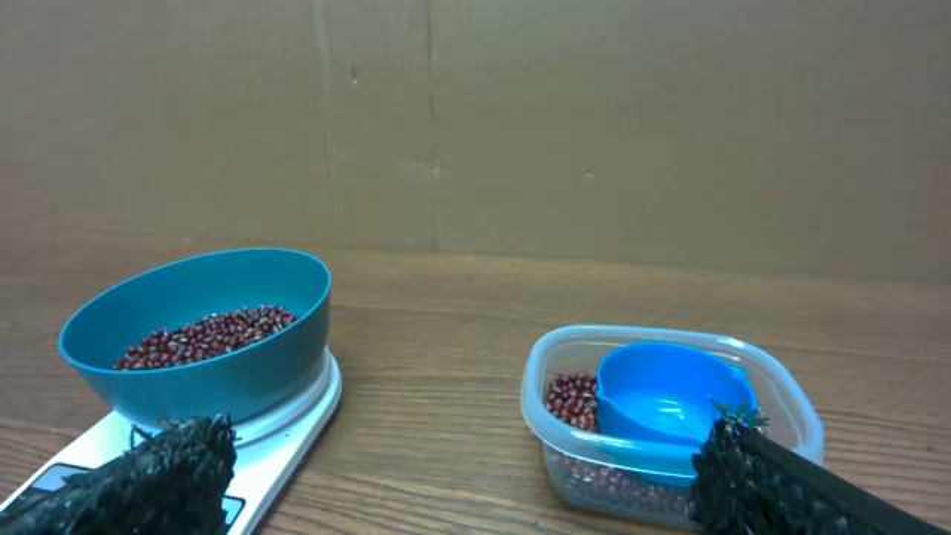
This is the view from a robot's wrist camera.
Is the scale at (275,424) within a radius of 500 mm around the gripper fingertips? (Y/N) -> Y
Robot, how far forward along the gripper's axis is the small blue scoop at (670,397) from your fingertips, in mm? -> 175
What is the current distance between the fingertips and the bowl at (199,333), in mm? -> 349
lateral delta fingertips to the small blue scoop at (670,397)
Answer in mm. -> 127 right
